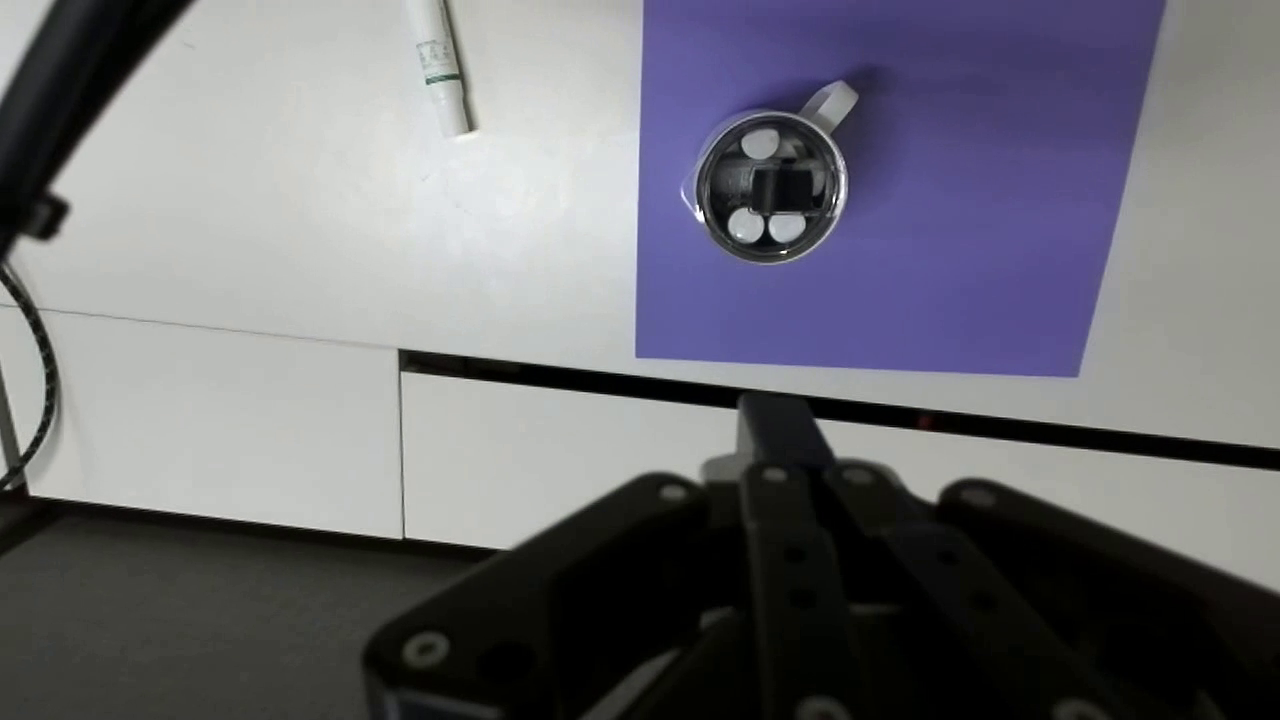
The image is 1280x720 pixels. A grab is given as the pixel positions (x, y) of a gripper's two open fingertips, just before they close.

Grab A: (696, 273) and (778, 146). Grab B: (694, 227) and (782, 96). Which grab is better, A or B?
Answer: B

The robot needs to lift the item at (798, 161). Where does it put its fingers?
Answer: [[695, 225], [793, 102]]

